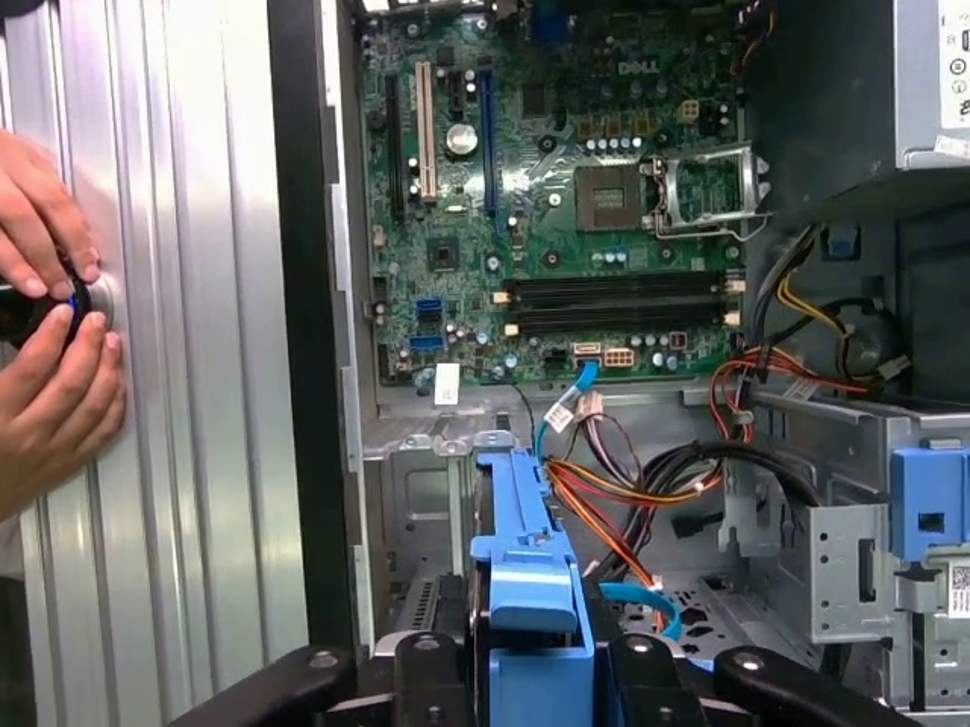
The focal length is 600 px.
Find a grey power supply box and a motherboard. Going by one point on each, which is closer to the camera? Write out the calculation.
Grey power supply box: pixel (857, 82), depth ≈ 27.4 cm
Motherboard: pixel (553, 180), depth ≈ 39.2 cm
Compare the depths: 27.4 < 39.2
Closer: grey power supply box
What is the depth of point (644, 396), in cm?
40.8
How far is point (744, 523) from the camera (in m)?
0.36
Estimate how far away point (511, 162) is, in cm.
39.2
